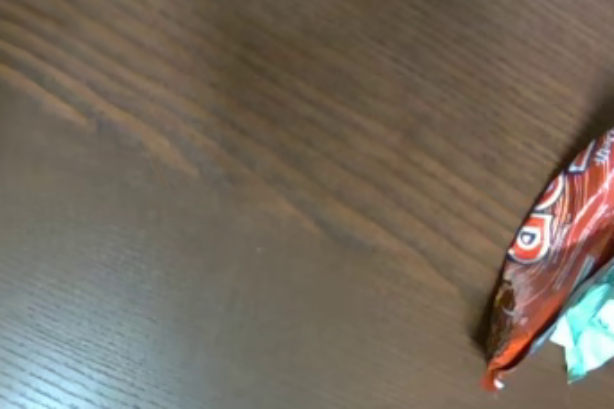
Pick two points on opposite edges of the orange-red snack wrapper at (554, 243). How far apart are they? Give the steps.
Real size ≈ 4.6 cm
Opposite edges: (526, 218), (590, 276)
Size in pixels = √((590 - 526)² + (276 - 218)²) = 86 px
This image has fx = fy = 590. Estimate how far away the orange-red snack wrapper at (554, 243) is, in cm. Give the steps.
Depth = focal length × real size / size in pixels = 590 × 4.6 / 86 = 31.6 cm
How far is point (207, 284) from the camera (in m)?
0.32
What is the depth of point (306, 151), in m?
0.32
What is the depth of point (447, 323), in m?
0.34
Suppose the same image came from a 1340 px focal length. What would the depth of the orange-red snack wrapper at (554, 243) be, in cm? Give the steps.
Depth = focal length × real size / size in pixels = 1340 × 4.6 / 86 = 71.7 cm
